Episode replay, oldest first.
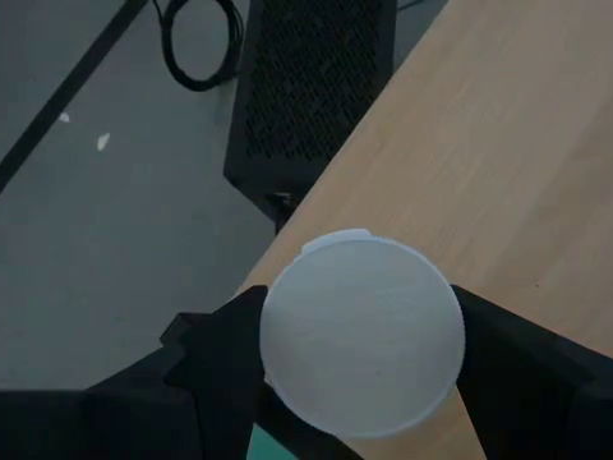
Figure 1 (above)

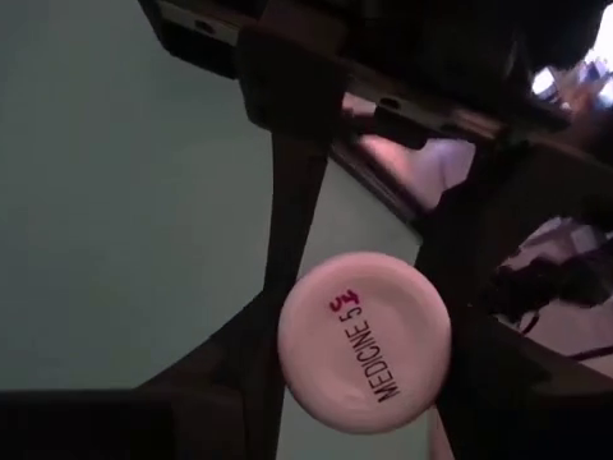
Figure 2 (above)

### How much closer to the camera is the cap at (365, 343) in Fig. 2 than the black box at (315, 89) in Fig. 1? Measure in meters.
0.57

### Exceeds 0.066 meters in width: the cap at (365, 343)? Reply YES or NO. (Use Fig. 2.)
NO.

